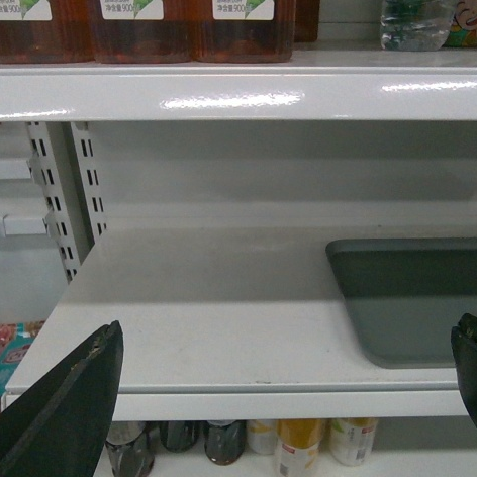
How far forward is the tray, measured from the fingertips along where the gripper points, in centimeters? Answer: 31.6 cm
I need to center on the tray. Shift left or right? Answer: right
